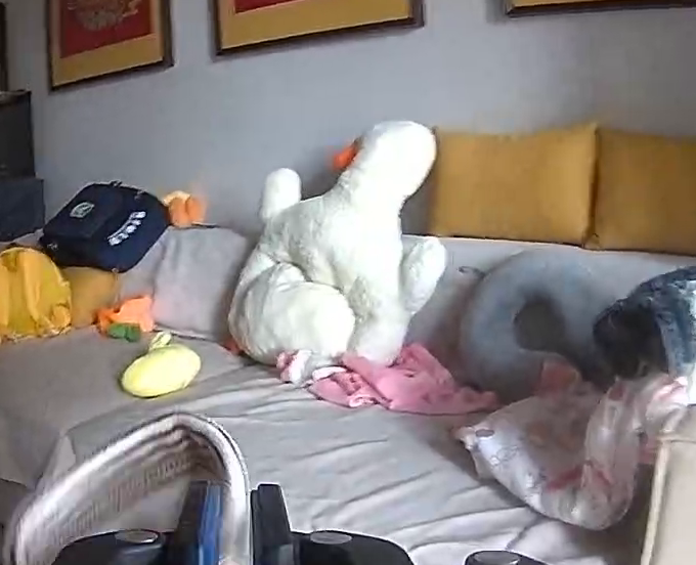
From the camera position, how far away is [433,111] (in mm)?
1767

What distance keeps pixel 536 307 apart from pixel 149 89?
151.5cm

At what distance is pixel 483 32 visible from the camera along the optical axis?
1.662m

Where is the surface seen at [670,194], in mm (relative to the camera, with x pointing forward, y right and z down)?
(1384, 629, -172)

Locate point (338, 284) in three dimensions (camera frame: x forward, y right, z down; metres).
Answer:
(1.555, -0.020, 0.003)

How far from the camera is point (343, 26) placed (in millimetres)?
1872

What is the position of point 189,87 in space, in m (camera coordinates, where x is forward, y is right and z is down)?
(2.218, -0.464, -0.591)

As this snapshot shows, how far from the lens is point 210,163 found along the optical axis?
220.5 cm

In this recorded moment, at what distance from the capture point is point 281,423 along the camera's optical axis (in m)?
1.296

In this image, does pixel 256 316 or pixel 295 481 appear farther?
pixel 256 316

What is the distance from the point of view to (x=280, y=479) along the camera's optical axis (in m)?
1.113

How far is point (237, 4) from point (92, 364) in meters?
1.096

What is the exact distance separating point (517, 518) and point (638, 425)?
21.9 cm

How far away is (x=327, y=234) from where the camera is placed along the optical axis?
1.578 meters

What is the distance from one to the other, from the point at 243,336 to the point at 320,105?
25.67 inches

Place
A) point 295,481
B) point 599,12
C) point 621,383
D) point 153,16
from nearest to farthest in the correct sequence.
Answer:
point 621,383 → point 295,481 → point 599,12 → point 153,16

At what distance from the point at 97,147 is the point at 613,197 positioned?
1.763m

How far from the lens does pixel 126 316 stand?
190.8 centimetres

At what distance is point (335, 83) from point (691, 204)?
0.954 meters

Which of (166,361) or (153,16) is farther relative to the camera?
(153,16)

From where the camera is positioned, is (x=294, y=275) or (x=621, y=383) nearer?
(x=621, y=383)

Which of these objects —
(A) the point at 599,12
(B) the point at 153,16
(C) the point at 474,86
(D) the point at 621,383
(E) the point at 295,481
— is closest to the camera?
(D) the point at 621,383

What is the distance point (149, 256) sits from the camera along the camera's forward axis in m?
2.068
